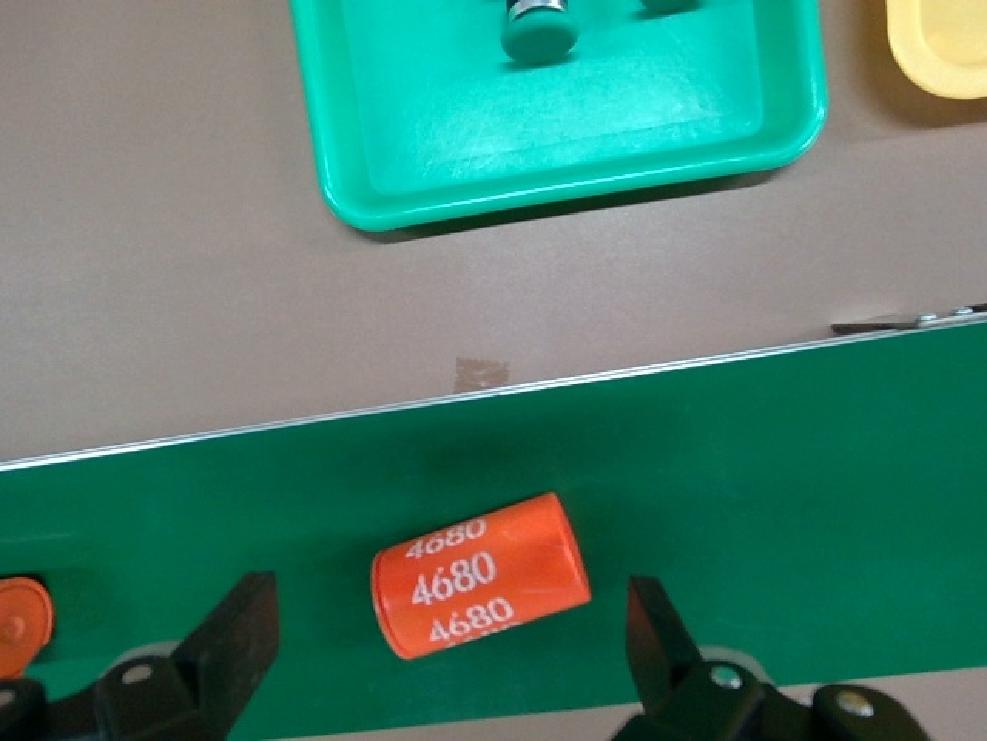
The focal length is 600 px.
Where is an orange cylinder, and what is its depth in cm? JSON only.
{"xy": [501, 570], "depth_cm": 22.7}
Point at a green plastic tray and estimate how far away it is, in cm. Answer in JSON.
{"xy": [434, 130], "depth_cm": 32.0}
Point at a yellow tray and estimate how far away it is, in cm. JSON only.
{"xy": [936, 37], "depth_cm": 29.8}
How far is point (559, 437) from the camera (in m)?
0.262
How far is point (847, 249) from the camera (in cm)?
31.2
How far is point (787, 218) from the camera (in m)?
0.313
